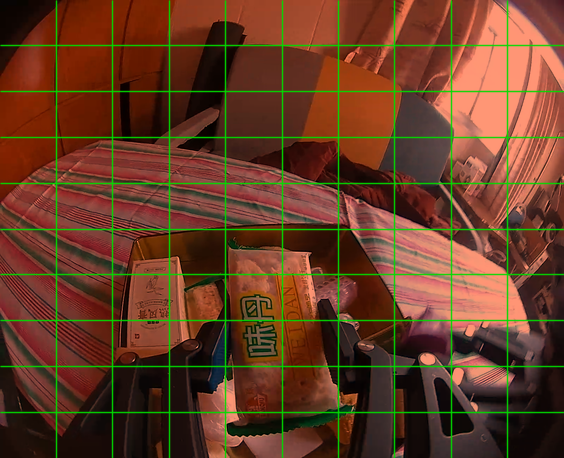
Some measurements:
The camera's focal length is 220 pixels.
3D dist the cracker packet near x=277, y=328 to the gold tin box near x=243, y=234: 7 inches
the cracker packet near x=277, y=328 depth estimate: 4 inches
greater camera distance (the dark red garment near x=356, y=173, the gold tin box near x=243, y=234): the dark red garment
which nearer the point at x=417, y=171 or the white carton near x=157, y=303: the white carton near x=157, y=303
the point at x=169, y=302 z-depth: 7 inches
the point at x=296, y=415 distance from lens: 3 inches
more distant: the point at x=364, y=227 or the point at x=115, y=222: the point at x=364, y=227
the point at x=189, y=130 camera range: 24 inches
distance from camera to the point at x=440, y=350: 4 inches
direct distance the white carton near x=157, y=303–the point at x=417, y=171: 44 inches
